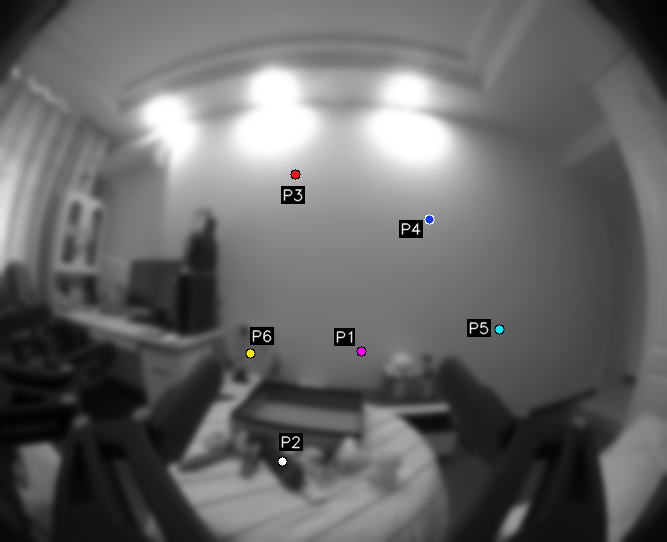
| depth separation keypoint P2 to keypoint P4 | 1.3 metres |
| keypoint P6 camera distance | 1.6 metres |
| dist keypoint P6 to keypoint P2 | 1.3 metres |
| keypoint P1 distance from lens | 1.6 metres |
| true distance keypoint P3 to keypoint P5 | 1.8 metres |
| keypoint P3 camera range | 1.6 metres |
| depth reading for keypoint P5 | 1.6 metres |
